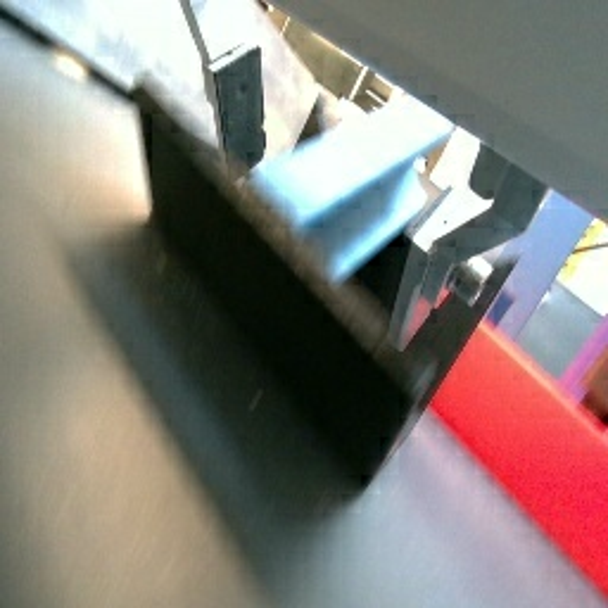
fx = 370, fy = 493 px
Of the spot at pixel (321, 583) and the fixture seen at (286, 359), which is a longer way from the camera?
fixture seen at (286, 359)
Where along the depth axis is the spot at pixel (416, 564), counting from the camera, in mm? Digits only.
103
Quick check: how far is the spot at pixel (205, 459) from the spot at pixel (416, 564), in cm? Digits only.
6.5
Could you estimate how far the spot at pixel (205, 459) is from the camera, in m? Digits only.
0.080
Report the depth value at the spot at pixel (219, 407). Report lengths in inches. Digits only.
3.8
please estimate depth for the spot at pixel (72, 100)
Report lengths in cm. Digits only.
20.5
